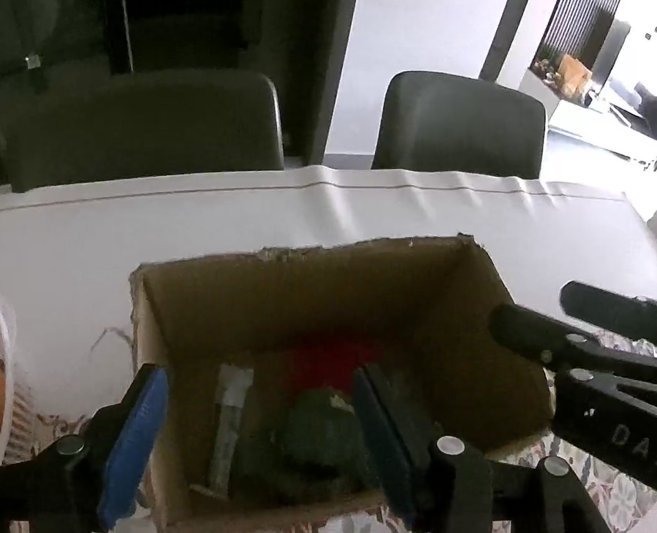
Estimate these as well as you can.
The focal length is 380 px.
The surface at <156, 43> vs the boxed green cloth near <314, 434>: how much deeper into the scene is the first? Answer in inches. Number only.
34
Could you tell me how far apart the boxed green cloth near <314, 434> and the surface at <77, 308> really are? Answer in inches. Number only.
10
What is the depth value of the surface at <111, 67>? Answer in inches. Number only.
42
